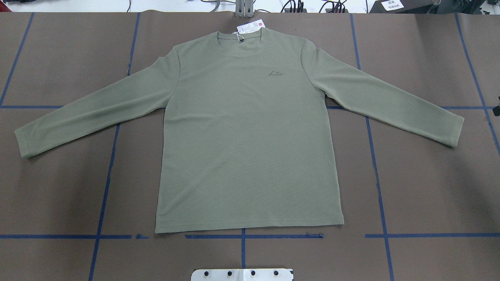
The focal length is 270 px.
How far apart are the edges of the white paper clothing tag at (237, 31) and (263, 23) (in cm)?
10.3
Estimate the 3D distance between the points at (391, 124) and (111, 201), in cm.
88.9
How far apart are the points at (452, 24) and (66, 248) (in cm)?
147.9
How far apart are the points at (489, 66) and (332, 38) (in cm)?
56.2
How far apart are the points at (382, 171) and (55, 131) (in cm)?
101.6
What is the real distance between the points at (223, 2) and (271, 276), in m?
1.091
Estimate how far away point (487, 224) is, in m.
0.778
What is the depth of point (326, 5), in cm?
118.3
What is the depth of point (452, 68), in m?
0.967
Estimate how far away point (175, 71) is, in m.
0.937
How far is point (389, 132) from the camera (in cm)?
87.0
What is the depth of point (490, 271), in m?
0.736
